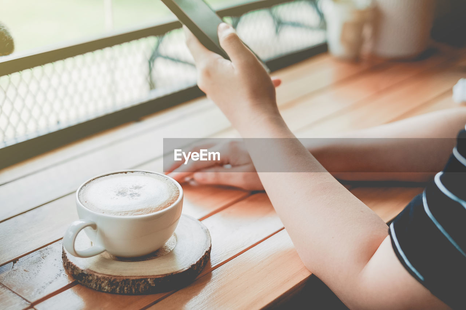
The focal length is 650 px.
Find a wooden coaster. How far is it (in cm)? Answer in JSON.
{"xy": [148, 266], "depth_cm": 66.9}
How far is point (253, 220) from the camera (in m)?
0.815
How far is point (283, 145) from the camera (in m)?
0.731
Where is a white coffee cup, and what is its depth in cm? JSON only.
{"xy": [123, 227], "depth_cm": 63.7}
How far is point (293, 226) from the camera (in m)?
0.694
